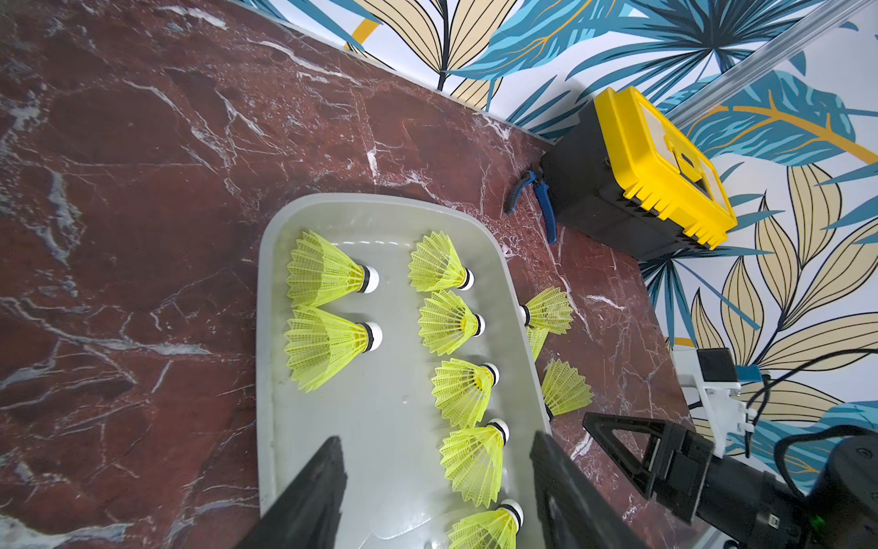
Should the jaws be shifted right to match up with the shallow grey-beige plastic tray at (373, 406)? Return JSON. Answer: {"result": false}
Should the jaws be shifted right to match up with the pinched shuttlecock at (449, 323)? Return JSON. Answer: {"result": true}
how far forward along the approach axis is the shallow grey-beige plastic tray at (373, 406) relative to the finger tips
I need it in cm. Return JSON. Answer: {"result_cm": 14.2}
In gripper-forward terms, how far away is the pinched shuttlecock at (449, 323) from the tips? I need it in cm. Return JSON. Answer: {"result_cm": 21.5}
